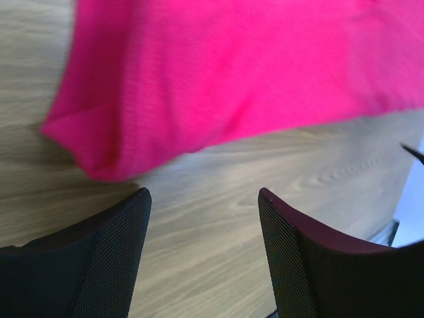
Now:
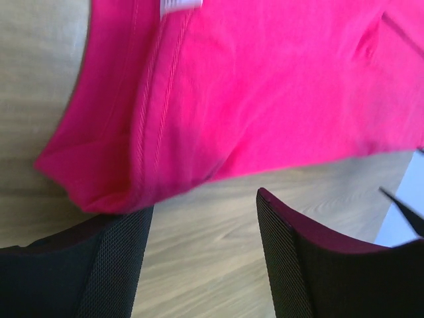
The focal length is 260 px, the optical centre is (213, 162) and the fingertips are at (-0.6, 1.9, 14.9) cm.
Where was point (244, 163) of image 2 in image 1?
[249, 124]
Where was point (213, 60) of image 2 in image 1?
[205, 11]
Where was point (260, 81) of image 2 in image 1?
[257, 34]
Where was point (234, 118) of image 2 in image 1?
[235, 74]
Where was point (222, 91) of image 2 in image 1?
[219, 45]
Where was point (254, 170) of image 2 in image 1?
[261, 131]
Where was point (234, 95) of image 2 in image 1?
[232, 49]
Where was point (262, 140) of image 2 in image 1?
[265, 99]
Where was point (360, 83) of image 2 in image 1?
[368, 34]
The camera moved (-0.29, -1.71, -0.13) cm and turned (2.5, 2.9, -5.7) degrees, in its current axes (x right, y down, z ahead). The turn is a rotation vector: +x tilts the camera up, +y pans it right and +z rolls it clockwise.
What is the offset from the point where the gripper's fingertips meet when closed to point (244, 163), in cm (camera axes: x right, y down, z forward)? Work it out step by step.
In image 1: (249, 124)
Lens distortion: small
With the camera's turn undone = (249, 124) rotated by (-2.5, -2.9, 5.7) degrees = (239, 139)
Parallax in y = 139 - 163 = -24 px
Pixels from centre = 139 - 162 = -23 px
Depth = (focal length · move down - pixels from centre · move ahead) / parallax = (260 · (-1.71) - (-23) · (-0.13)) / (-24) = (-444.6 - 2.99) / (-24) = -447.59 / (-24) = 18.6 cm
Right of the camera = (x - centre x) · depth / focal length = (244 - 213) · 18.6 / 260 = 2.2 cm
Down from the camera = (y - centre y) · depth / focal length = (163 - 162) · 18.6 / 260 = 0.1 cm
Offset = (right, down, depth) - fingertips = (2.2, 0.1, 18.6) - (-0.6, 1.9, 14.9) = (2.8, -1.8, 3.7) cm
Between the fingers? no
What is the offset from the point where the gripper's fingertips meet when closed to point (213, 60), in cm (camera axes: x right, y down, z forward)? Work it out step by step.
In image 1: (205, 11)
Lens distortion: small
With the camera's turn undone = (205, 11) rotated by (-2.5, -2.9, 5.7) degrees = (206, 25)
Parallax in y = 25 - 60 = -35 px
Pixels from centre = 25 - 162 = -137 px
Depth = (focal length · move down - pixels from centre · move ahead) / parallax = (260 · (-1.71) - (-137) · (-0.13)) / (-35) = (-444.6 - 17.81) / (-35) = -462.41 / (-35) = 13.2 cm
Right of the camera = (x - centre x) · depth / focal length = (213 - 213) · 13.2 / 260 = 0.0 cm
Down from the camera = (y - centre y) · depth / focal length = (60 - 162) · 13.2 / 260 = -5.2 cm
Offset = (right, down, depth) - fingertips = (0.0, -5.2, 13.2) - (-0.6, 1.9, 14.9) = (0.6, -7.1, -1.7) cm
Between the fingers? no
